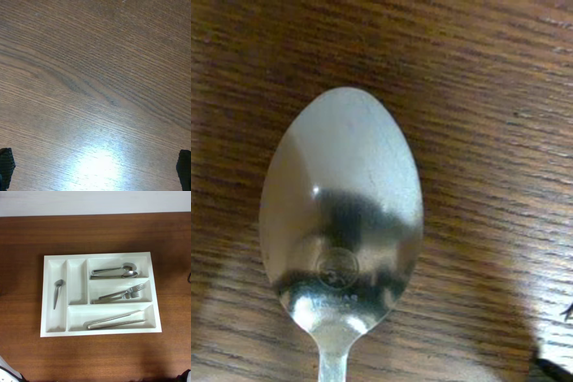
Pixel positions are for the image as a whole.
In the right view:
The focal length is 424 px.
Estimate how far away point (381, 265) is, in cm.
7.5
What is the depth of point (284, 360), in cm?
9.6
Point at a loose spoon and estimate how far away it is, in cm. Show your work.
Position in the image: (343, 213)
Edge pixels: (268, 277), (409, 277)
Span in pixels = 409 - 268 = 141 px
Actual span ≈ 2.6 cm
Distance from the camera = focal length * actual span / span in pixels = 424 * 2.6 / 141 = 7.8 cm
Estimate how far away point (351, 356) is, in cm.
9.5
